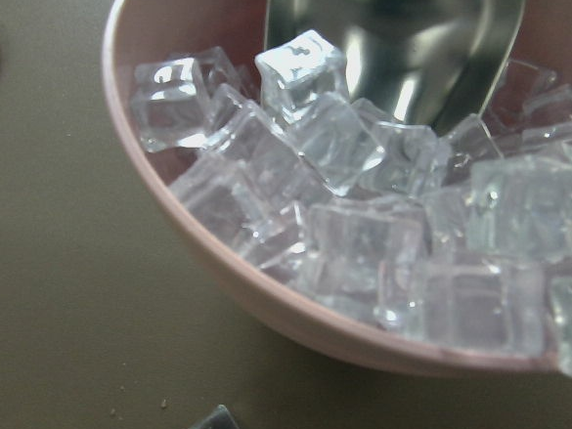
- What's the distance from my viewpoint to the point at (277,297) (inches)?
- 3.4 in
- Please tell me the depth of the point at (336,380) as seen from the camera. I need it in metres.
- 0.203 m
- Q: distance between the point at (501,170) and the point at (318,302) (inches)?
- 2.7 in
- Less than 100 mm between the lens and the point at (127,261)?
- no
